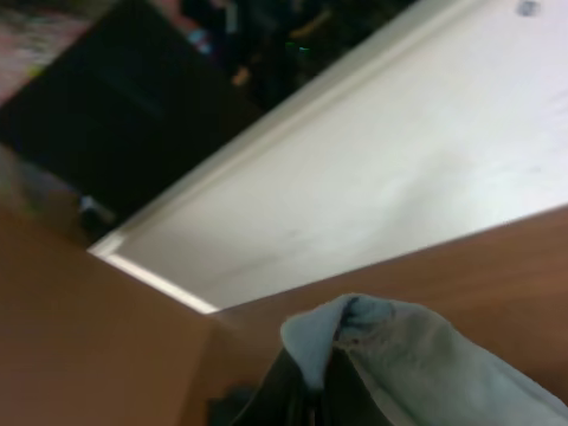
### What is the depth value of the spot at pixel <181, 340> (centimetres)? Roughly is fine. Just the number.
112

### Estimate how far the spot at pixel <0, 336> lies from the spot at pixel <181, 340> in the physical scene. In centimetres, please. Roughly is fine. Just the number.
42

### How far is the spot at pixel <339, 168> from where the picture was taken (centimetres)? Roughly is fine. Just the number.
63

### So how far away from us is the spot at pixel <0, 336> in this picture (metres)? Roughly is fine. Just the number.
0.83

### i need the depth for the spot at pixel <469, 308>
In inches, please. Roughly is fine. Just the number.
24

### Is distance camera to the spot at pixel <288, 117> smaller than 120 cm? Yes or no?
Yes

